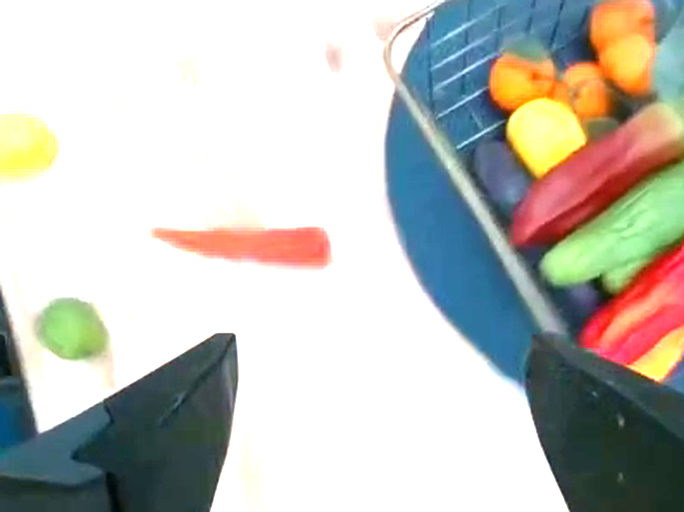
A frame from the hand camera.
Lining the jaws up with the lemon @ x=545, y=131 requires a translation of 13 cm right and 1 cm up.
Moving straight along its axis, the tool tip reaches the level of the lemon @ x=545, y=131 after 28 cm.
